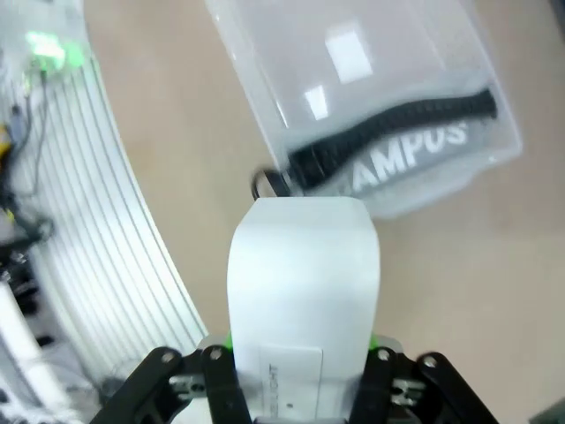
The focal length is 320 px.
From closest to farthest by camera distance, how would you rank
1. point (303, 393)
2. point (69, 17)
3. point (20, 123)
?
point (303, 393), point (69, 17), point (20, 123)

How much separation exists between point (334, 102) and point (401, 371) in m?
0.271

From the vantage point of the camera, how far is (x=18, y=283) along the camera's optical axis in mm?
534

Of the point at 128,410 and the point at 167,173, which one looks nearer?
the point at 128,410

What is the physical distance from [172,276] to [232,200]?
0.887 feet

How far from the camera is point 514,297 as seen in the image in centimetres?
31.5

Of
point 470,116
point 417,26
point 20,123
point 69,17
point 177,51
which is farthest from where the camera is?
point 20,123

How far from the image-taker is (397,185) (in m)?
0.314

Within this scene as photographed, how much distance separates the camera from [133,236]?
1.771 feet

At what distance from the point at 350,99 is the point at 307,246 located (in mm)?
253

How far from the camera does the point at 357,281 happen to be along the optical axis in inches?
3.73

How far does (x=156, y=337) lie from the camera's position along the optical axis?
569 mm

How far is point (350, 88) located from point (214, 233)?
8.57 inches

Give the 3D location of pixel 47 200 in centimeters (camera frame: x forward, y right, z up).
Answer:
(56.0, -51.3, 4.0)

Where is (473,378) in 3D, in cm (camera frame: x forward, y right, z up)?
(34.0, 25.8, -21.7)

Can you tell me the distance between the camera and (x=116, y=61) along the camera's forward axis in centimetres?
33.8

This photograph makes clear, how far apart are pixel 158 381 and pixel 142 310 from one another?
532 millimetres

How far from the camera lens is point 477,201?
306mm

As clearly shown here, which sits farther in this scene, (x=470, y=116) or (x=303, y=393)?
(x=470, y=116)

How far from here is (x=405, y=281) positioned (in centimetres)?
33.3

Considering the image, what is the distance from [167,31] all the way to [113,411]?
386mm

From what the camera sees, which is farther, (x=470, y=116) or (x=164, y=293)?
(x=164, y=293)

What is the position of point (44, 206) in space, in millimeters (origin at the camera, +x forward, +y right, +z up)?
(564, -525, 27)
